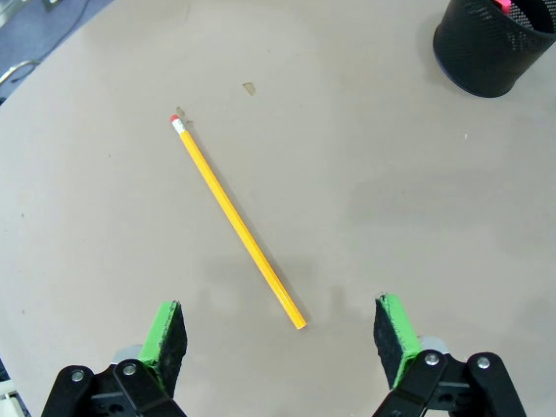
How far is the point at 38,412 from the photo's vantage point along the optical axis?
0.26 meters

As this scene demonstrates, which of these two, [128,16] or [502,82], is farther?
[128,16]

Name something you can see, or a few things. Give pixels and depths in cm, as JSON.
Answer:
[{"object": "yellow pencil-like pen", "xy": [237, 223], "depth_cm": 24.8}, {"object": "pen holder", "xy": [503, 29], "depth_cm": 15.7}]

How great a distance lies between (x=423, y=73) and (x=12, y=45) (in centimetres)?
210.6

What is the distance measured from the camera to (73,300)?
26.5cm

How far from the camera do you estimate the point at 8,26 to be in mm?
1435

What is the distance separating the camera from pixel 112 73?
11.16 inches

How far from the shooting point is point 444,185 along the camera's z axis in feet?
0.78

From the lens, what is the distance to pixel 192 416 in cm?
24.2

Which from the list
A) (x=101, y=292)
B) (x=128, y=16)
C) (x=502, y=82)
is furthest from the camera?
(x=128, y=16)

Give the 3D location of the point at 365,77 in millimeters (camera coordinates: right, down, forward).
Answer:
(67, -100, 253)

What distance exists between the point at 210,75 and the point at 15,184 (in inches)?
8.91

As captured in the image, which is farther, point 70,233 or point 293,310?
point 70,233

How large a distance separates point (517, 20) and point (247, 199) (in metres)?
0.25

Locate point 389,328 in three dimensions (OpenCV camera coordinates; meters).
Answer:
(0.041, 0.044, 0.122)

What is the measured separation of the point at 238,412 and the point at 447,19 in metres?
0.33

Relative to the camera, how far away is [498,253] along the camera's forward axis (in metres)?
0.23

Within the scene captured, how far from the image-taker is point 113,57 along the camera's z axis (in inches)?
11.25
